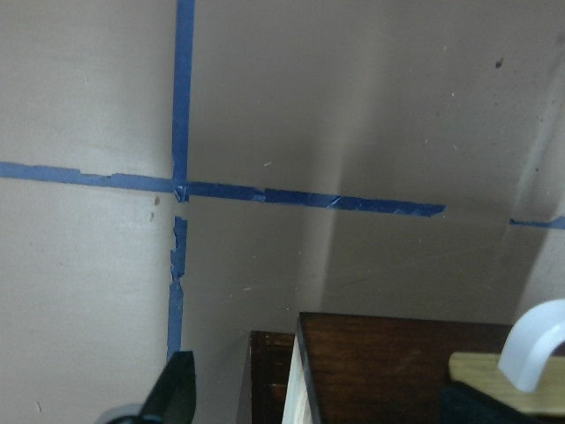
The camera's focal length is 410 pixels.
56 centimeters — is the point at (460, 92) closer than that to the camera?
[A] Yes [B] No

A

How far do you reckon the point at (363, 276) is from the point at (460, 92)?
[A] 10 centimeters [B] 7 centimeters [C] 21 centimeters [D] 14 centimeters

D

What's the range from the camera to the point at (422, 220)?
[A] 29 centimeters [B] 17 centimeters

A

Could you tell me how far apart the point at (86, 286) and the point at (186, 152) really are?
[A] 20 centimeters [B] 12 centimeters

B

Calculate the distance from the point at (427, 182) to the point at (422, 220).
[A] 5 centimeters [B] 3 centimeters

B

